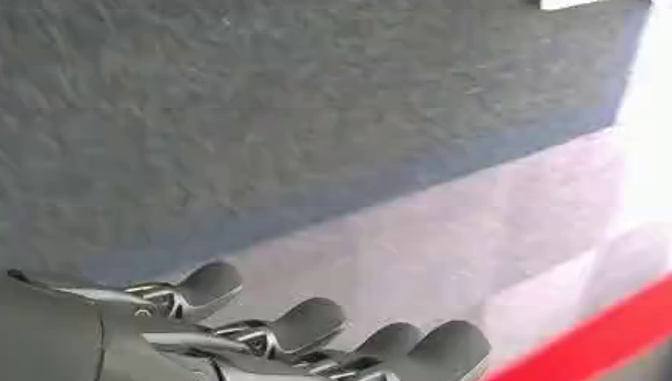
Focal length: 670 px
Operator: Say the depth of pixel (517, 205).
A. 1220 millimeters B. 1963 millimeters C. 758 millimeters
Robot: B. 1963 millimeters
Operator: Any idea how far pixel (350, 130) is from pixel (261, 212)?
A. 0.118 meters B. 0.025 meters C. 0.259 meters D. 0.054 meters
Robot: C. 0.259 meters
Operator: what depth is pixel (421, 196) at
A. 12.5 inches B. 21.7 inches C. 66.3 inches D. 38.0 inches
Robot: C. 66.3 inches
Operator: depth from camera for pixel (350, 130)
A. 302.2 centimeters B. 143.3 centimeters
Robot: B. 143.3 centimeters
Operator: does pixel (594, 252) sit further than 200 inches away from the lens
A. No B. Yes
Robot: A. No
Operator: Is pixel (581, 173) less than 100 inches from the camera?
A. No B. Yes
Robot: B. Yes
